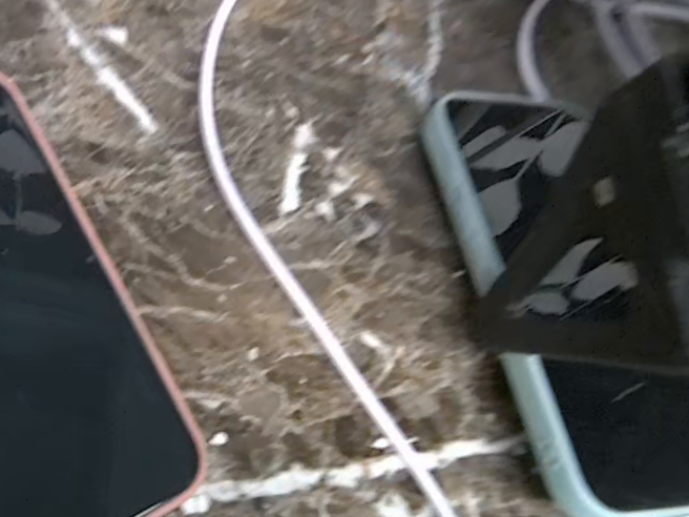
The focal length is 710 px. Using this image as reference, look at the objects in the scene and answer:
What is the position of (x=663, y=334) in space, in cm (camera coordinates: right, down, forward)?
(6.7, 1.8, 18.5)

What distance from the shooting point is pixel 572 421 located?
0.253 m

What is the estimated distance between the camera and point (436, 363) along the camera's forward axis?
26.1cm

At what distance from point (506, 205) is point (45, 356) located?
0.563ft

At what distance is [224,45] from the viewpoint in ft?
0.938

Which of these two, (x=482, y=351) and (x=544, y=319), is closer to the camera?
(x=544, y=319)

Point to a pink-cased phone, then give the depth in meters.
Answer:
[4, 333], 0.188 meters

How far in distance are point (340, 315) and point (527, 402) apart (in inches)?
2.53

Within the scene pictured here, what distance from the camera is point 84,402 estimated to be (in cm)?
19.1

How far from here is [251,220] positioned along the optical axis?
25.4 cm

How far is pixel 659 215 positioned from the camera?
0.614 ft

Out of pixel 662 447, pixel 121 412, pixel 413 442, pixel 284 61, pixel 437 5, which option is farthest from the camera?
pixel 437 5

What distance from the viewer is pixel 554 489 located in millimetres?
247

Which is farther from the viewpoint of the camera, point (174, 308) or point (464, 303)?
point (464, 303)

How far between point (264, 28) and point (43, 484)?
192mm

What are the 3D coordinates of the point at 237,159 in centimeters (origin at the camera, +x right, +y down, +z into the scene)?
(-4.0, -3.3, 26.4)

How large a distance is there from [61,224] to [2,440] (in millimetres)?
68

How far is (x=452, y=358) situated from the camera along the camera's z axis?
0.264 metres
